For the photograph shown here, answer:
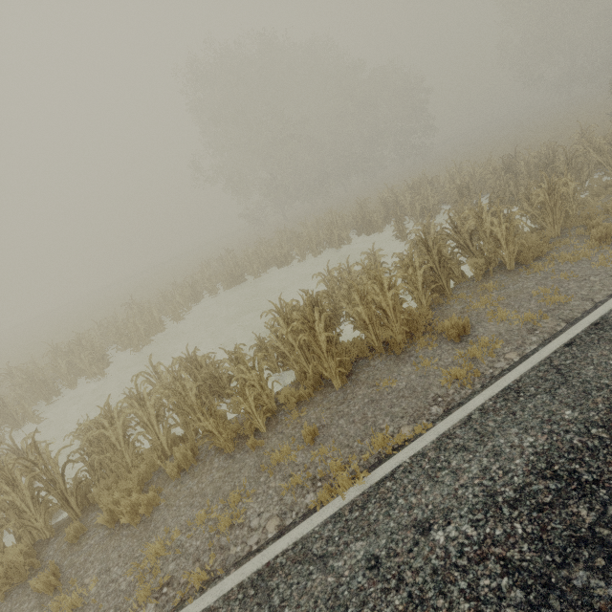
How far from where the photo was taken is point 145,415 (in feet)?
22.2

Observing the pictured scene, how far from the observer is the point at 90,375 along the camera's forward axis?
1343 centimetres

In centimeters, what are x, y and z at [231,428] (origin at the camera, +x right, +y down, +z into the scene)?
(-139, 231, 575)

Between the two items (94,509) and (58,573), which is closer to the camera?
(58,573)

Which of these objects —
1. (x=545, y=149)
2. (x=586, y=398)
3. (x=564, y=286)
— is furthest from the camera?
(x=545, y=149)

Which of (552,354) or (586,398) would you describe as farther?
(552,354)

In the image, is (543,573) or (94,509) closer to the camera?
(543,573)

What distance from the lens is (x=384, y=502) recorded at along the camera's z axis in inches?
148

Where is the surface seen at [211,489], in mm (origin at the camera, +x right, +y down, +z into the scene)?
(-1597, 3104, 5188)

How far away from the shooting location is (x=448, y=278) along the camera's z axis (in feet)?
25.2

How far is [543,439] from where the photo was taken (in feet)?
12.1

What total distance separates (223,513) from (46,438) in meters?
10.00

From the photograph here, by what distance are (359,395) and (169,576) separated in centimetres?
385

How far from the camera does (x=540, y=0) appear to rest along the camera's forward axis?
32.2 metres

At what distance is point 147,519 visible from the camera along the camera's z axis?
512cm

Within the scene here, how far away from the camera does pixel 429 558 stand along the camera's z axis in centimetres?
306

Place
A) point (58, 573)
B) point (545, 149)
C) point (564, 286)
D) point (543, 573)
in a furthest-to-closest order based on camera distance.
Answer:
point (545, 149) > point (564, 286) > point (58, 573) > point (543, 573)

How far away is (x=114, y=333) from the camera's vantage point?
14.9 m

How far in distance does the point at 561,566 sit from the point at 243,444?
4.72m
